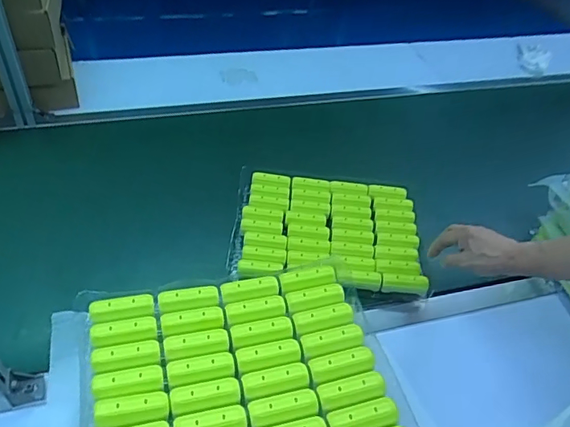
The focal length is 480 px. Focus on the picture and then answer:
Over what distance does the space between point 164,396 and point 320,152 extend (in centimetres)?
100.2

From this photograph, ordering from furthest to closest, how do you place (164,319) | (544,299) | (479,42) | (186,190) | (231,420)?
(479,42), (186,190), (544,299), (164,319), (231,420)

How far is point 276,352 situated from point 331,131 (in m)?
0.904

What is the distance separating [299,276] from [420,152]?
96.2 cm

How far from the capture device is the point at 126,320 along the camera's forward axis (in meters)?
0.569

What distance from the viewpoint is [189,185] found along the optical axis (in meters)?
1.457

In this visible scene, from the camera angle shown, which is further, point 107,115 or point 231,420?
point 107,115

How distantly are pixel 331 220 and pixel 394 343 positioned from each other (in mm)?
251

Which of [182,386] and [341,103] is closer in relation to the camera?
[182,386]

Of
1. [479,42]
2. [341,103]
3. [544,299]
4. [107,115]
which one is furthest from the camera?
[479,42]

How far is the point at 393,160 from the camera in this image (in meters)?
1.462

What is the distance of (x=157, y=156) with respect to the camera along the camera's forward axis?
131.4 cm

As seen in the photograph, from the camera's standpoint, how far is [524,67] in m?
1.532

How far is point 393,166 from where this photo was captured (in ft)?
4.823

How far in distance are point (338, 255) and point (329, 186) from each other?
0.178m

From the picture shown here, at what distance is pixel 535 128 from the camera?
1.556 metres

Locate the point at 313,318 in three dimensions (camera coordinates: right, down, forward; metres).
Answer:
(0.035, 0.130, 0.601)

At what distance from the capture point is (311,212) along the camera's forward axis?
91.7 cm

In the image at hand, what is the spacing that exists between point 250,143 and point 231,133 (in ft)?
0.249

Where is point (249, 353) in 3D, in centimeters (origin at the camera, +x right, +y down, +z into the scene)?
(-4.2, 16.5, 56.4)

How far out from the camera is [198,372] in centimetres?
54.0

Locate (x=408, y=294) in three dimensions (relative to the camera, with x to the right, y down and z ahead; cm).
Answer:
(21.1, 13.9, 83.2)

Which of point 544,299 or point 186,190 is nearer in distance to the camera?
point 544,299
